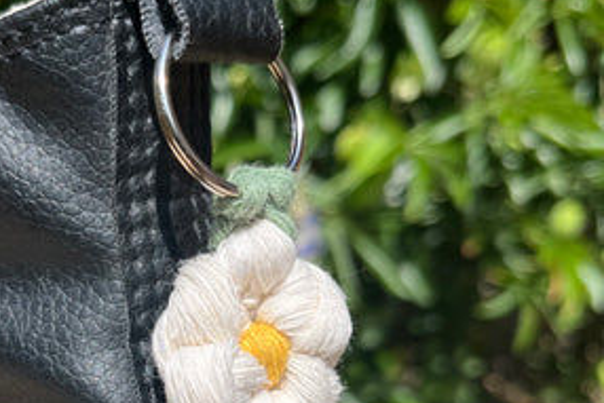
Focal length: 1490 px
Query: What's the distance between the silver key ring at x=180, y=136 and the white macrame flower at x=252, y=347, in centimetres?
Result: 3.5cm.
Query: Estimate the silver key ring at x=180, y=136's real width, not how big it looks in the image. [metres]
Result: 0.022m.
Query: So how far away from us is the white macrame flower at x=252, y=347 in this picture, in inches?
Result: 9.2in.
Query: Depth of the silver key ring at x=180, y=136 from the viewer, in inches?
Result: 9.1in.
